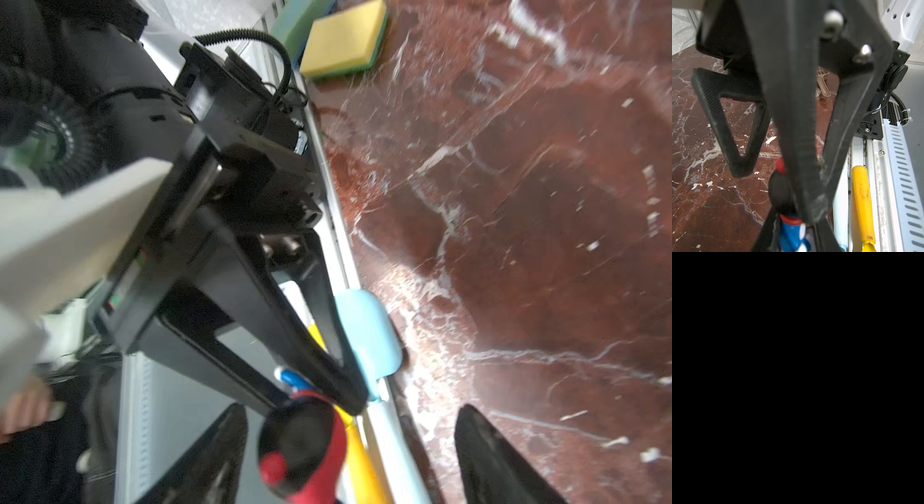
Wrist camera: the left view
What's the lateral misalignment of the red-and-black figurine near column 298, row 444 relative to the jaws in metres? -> Looks like 0.013 m left.
